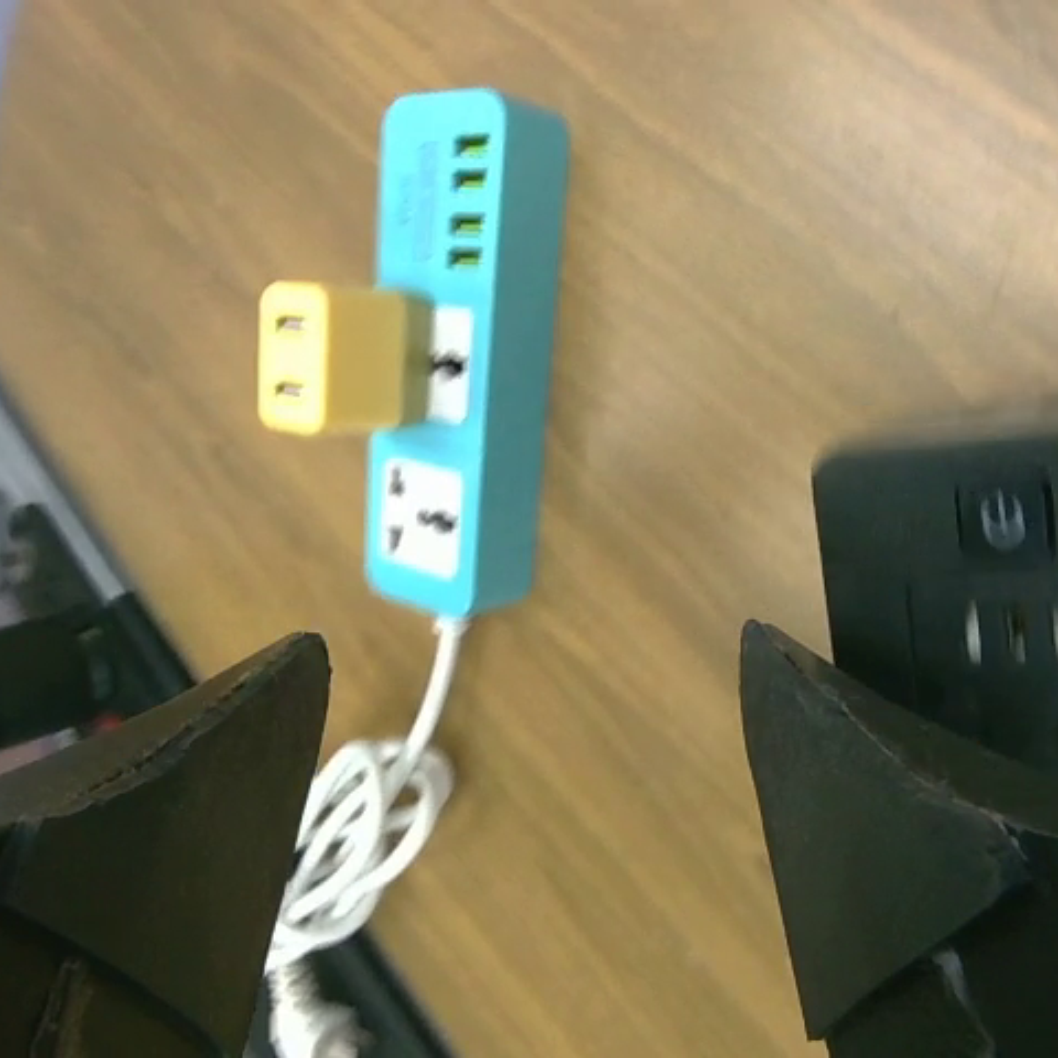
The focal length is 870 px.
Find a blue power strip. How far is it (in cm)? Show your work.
Location: (472, 208)
Edges: (455, 616), (477, 90)
Apparent size = √((477 - 455)² + (616 - 90)²) = 526 px
Physical size ≈ 15.5 cm
Distance from the camera = focal length · physical size / apparent size = 870 · 15.5 / 526 = 25.6 cm
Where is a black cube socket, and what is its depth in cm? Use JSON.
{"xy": [1034, 567], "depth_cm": 13.0}
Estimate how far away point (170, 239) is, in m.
0.387
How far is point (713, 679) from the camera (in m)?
0.262
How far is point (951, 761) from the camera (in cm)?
8.8
